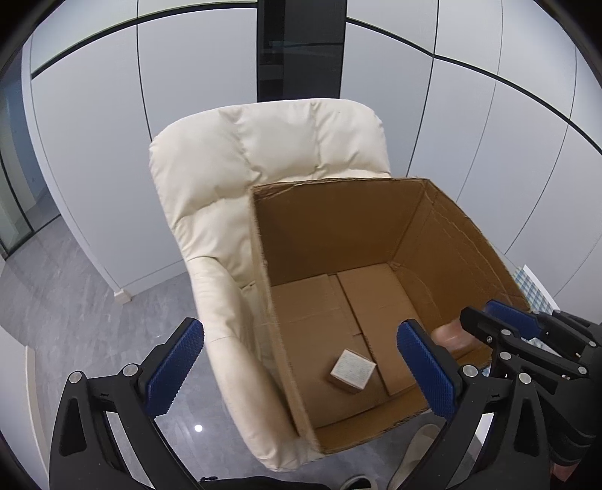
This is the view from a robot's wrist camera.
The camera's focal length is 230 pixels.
point x=377, y=68 depth from viewpoint (mm) = 753
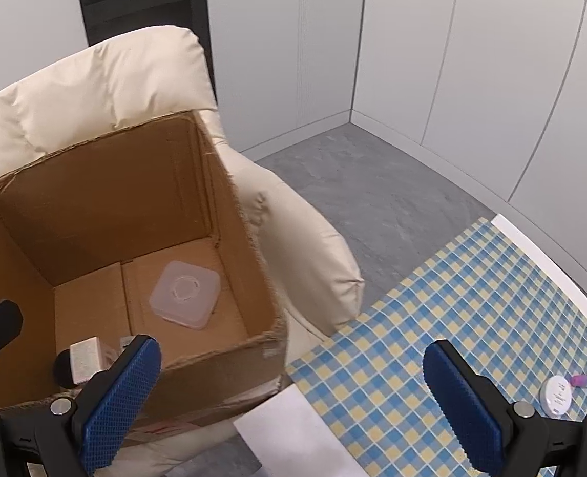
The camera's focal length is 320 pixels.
point x=502, y=18 depth from viewpoint (mm) = 710
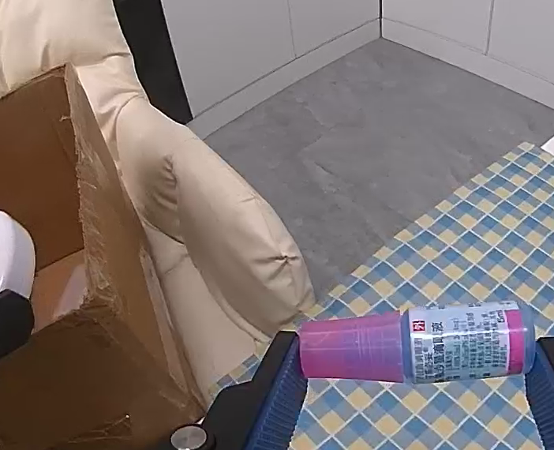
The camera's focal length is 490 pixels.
point x=379, y=106 depth from viewpoint (mm) = 1335
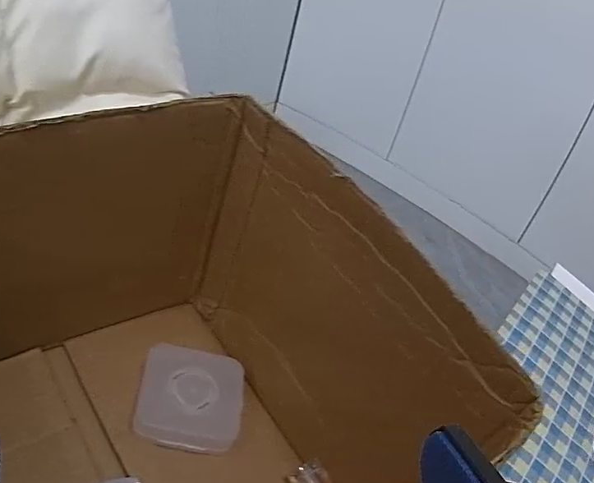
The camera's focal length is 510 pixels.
point x=518, y=191 depth from viewpoint (mm) = 1344
